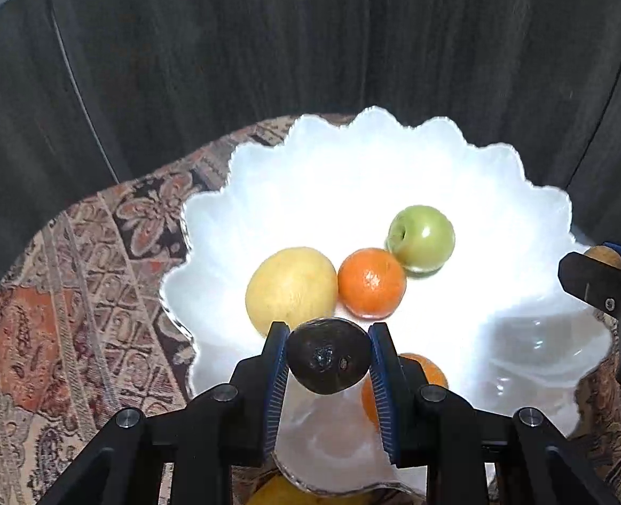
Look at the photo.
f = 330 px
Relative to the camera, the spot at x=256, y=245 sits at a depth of 9.2 inches.
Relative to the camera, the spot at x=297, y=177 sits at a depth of 10.2 inches.
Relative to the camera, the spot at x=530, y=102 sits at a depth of 11.6 inches.
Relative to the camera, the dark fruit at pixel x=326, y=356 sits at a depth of 3.9 inches.
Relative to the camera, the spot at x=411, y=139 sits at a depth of 10.5 inches.
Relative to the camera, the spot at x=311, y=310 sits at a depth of 7.0 inches.
